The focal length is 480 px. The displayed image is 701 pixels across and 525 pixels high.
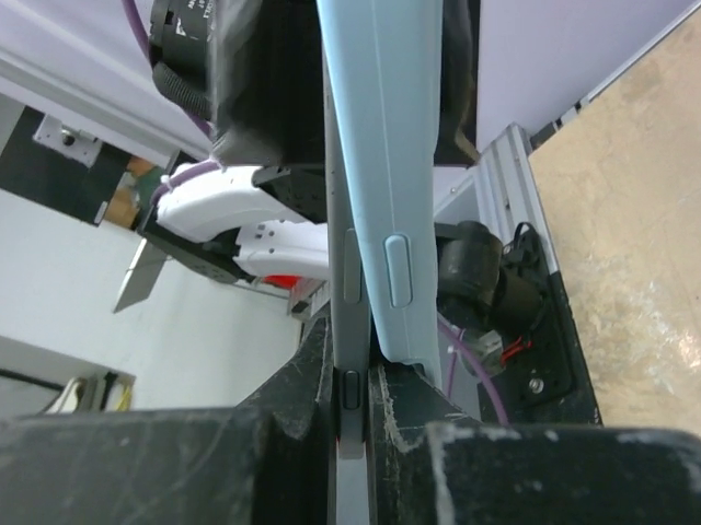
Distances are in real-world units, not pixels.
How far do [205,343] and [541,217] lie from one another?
2.52 m

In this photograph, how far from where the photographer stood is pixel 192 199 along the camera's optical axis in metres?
0.40

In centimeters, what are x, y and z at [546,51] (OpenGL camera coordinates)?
(23.8, 25.7, -57.6)

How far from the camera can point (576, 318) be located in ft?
1.49

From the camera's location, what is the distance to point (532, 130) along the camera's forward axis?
2.167 ft

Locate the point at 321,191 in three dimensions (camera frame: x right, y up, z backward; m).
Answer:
(-0.018, 0.043, -0.293)

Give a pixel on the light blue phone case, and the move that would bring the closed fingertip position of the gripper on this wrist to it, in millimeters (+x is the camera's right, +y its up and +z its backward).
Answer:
(381,164), offset (5, 43, 75)

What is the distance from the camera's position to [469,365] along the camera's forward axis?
1.769 ft

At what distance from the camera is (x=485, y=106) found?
0.65 m

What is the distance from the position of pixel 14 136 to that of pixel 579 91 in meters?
1.07

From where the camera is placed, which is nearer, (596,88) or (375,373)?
(375,373)

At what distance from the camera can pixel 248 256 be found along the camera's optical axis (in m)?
0.47

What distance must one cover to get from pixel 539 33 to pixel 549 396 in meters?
0.42

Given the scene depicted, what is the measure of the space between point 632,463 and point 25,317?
276.0 centimetres

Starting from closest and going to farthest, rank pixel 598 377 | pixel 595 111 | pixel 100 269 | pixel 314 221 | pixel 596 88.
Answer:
1. pixel 314 221
2. pixel 598 377
3. pixel 595 111
4. pixel 596 88
5. pixel 100 269

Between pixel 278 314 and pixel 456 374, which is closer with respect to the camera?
pixel 456 374

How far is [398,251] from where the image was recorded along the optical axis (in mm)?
82

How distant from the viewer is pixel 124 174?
109.7 centimetres
